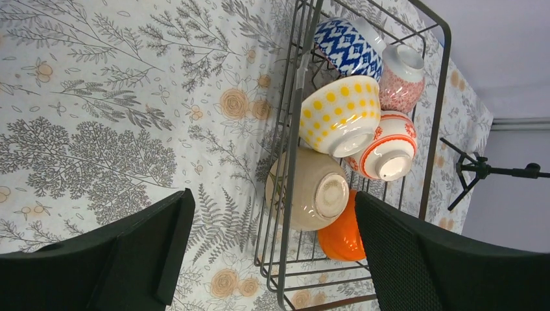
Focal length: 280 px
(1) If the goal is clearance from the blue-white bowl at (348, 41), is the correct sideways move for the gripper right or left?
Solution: Left.
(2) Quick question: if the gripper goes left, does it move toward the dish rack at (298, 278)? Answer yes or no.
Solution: No.
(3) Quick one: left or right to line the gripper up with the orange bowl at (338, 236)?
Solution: Right.
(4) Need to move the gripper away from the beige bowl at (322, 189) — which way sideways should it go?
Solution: Left.
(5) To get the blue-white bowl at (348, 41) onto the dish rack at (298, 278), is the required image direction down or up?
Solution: Down.
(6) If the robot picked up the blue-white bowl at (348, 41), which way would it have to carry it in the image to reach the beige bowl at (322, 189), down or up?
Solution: Down.
